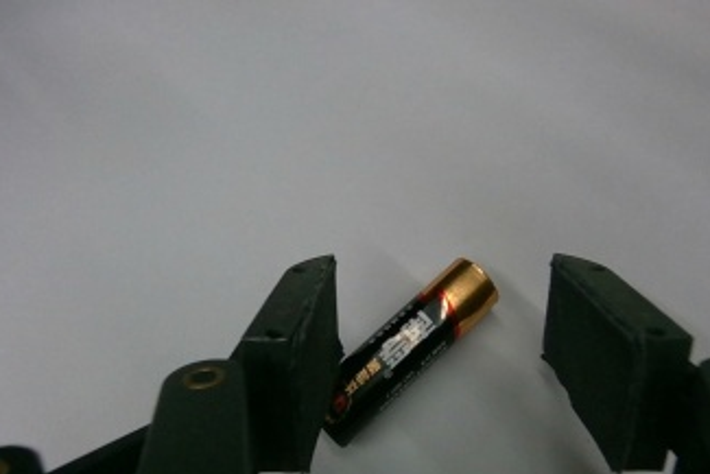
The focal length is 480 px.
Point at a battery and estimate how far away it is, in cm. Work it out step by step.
Pixel: (453, 302)
Endpoints: (383, 327), (423, 371)
Span in pixels = sqrt((423 - 383)^2 + (371 - 327)^2) = 59 px
Physical span: about 1.3 cm
Depth = focal length * physical span / span in pixels = 480 * 1.3 / 59 = 10.6 cm
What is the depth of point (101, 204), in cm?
14.5
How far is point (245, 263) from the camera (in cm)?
13.1
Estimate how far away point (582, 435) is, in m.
0.10
